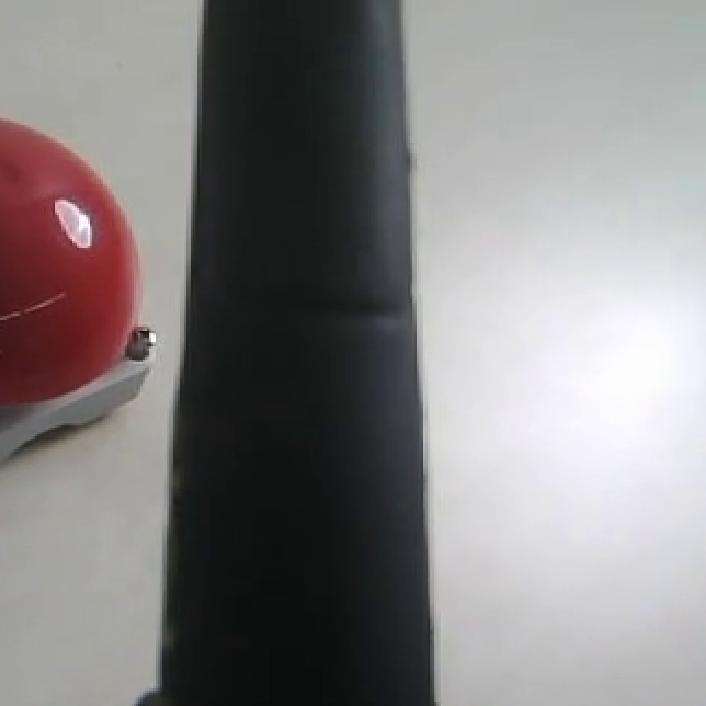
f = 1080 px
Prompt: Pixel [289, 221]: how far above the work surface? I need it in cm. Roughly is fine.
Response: approx. 24 cm

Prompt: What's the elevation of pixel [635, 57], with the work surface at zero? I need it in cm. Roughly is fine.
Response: approx. 0 cm

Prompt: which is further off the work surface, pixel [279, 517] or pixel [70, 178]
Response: pixel [279, 517]

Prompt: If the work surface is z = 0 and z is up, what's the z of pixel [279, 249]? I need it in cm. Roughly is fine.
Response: approx. 24 cm

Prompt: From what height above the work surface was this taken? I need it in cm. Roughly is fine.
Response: approx. 29 cm

